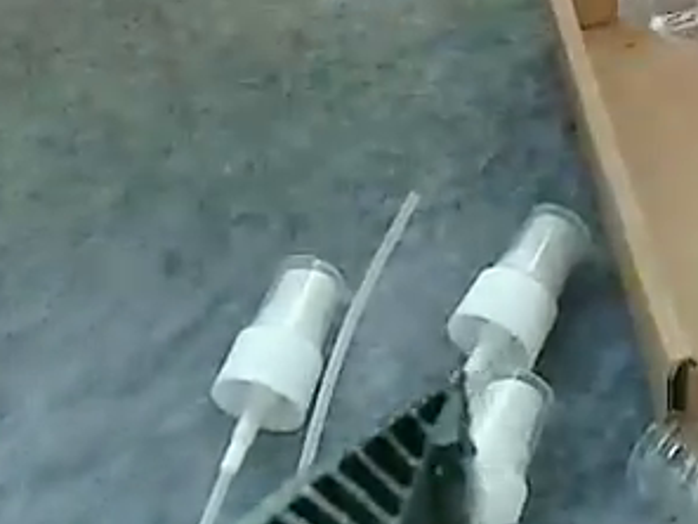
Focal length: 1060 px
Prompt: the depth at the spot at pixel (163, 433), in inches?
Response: 10.7 inches.

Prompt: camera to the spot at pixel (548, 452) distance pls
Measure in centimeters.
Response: I'd estimate 24.4 centimeters.

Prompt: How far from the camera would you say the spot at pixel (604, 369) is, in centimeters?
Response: Depth: 25.4 centimeters.

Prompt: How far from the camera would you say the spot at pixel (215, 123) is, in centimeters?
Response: It's about 33.5 centimeters away.

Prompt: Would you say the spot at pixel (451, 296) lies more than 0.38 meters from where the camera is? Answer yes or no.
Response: no

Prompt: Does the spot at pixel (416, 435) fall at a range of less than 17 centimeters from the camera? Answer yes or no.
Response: yes

